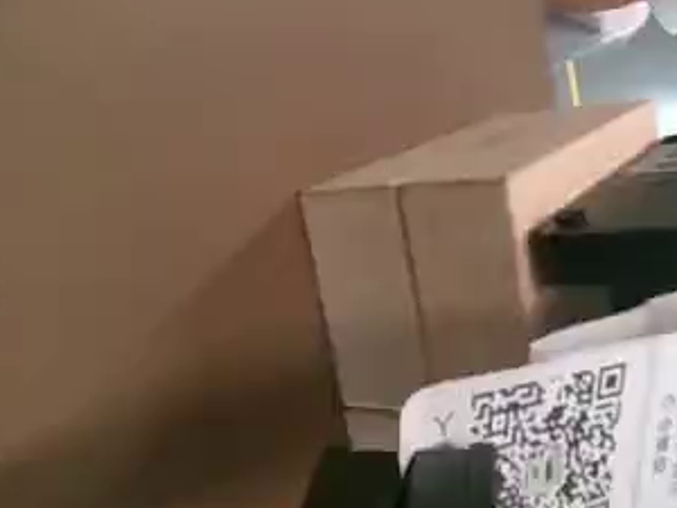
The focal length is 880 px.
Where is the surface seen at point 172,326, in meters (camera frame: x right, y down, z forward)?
(-0.057, 0.025, 0.318)

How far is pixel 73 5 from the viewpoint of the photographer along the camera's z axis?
0.287 metres

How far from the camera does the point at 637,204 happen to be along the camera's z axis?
0.332 metres

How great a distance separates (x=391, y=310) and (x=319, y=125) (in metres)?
0.088

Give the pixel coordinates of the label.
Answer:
[558,454]

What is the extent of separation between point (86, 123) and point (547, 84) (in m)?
0.372

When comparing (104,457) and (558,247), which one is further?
(558,247)

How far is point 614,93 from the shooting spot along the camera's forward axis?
113.49 inches

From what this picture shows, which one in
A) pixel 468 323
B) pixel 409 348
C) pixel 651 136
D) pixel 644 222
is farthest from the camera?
pixel 651 136

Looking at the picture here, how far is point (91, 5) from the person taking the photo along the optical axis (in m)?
0.292

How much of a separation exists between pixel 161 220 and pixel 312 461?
12.8cm

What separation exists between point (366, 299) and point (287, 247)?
3.9 cm

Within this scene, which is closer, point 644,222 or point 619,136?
point 644,222

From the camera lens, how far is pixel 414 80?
0.446 meters

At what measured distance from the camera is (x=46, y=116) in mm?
279

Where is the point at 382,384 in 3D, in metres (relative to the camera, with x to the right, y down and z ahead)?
(0.020, 0.056, 0.376)

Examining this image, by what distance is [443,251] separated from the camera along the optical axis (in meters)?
0.338

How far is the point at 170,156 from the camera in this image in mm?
318
